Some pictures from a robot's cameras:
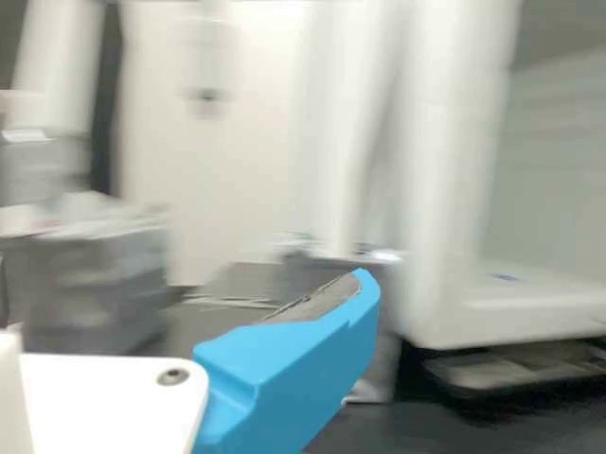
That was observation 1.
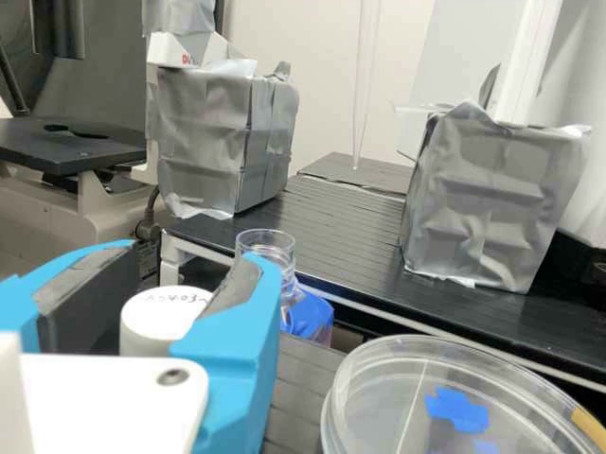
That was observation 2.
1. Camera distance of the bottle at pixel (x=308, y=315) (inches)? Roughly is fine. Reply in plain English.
The bottle at pixel (x=308, y=315) is at a depth of 10 inches.
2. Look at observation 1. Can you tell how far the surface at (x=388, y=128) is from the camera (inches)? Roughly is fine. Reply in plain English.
From where the picture was taken, the surface at (x=388, y=128) is about 15 inches away.
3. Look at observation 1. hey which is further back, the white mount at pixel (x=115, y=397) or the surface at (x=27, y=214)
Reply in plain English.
Checking the white mount at pixel (x=115, y=397) against the surface at (x=27, y=214), the farther from the camera turns out to be the surface at (x=27, y=214).
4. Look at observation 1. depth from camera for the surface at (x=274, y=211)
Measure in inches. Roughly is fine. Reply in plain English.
The photo places the surface at (x=274, y=211) at a depth of 46 inches.
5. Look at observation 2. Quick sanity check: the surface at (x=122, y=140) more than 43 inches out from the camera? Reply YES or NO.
NO
